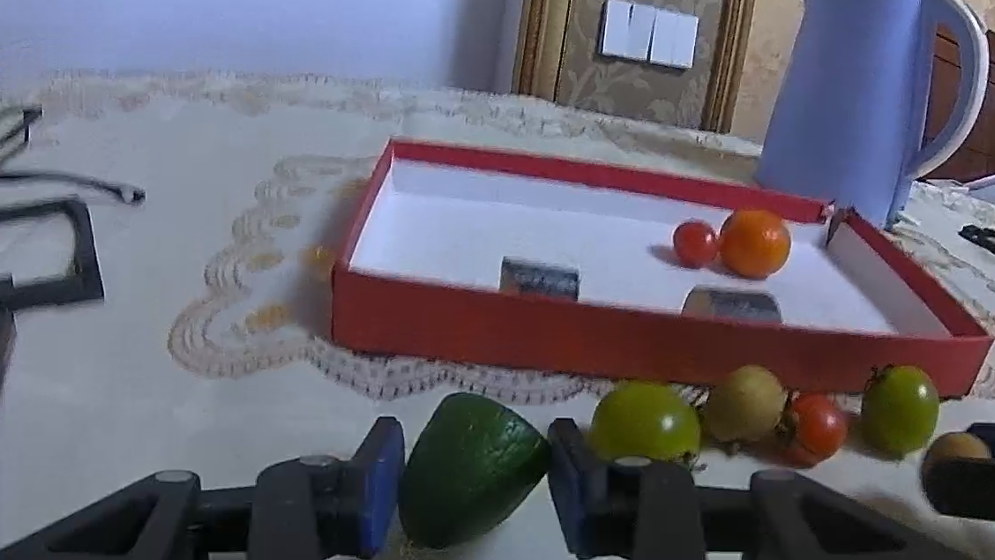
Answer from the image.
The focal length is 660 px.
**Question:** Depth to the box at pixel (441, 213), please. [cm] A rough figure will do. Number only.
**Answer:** 38

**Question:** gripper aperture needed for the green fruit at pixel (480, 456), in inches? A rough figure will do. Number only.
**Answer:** 1

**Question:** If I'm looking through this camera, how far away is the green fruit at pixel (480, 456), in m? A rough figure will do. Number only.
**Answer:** 0.13

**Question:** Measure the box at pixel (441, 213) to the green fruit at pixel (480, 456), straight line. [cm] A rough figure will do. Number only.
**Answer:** 26

